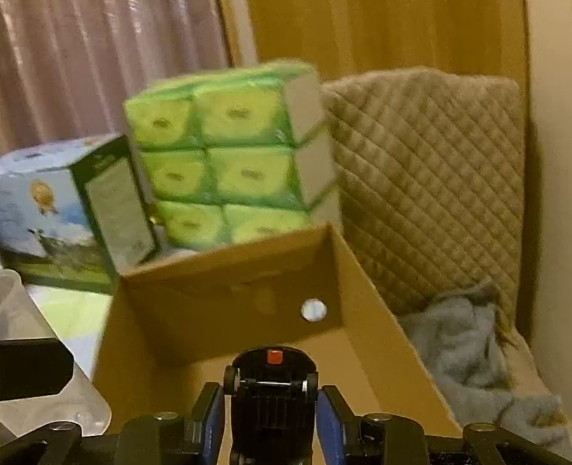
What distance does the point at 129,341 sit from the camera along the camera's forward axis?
1.322 ft

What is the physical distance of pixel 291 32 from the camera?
2.287 feet

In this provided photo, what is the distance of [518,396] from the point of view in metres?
0.641

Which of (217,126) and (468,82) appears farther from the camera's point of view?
(468,82)

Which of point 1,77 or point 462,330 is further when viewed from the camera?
point 1,77

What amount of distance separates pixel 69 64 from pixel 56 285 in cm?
104.1

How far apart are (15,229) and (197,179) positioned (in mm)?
301

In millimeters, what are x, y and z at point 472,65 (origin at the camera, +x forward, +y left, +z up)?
(756, -326, 300)

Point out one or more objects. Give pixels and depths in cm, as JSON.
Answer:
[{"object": "quilted cushion", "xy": [431, 174], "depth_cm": 76.1}, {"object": "small black toy car", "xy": [270, 419], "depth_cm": 12.9}]

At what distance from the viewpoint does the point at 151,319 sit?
450 mm

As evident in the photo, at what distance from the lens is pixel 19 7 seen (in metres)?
1.259

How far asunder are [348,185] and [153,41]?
97.0cm

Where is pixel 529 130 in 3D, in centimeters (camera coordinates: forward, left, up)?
(82.6, -47.3, 20.8)

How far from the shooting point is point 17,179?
589mm

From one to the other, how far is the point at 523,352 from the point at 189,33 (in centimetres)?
132.9

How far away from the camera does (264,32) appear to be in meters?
0.692

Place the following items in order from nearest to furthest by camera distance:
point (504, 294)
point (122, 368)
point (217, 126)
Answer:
point (122, 368) < point (217, 126) < point (504, 294)

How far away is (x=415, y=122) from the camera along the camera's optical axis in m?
0.733
